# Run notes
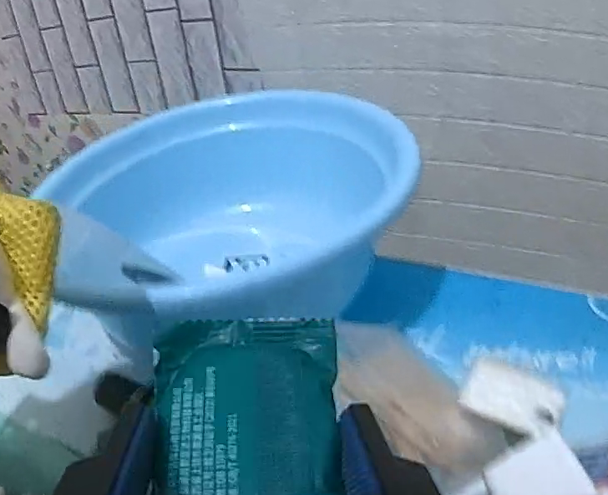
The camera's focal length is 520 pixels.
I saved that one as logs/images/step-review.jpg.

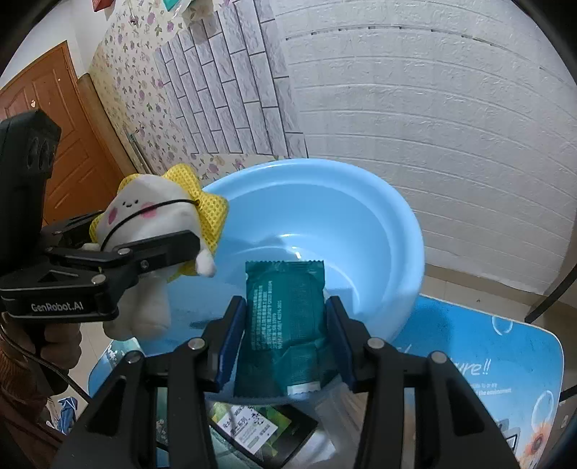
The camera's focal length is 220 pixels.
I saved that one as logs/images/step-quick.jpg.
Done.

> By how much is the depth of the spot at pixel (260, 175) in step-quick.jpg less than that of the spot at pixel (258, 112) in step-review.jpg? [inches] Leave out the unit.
5.3
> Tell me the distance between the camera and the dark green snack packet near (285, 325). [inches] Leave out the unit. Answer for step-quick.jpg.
4.3
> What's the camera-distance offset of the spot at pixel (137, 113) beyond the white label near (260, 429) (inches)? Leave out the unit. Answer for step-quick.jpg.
32.0
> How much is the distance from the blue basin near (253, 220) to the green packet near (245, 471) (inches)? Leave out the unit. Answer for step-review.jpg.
12.0
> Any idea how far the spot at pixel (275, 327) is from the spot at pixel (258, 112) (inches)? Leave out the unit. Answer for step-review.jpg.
11.5
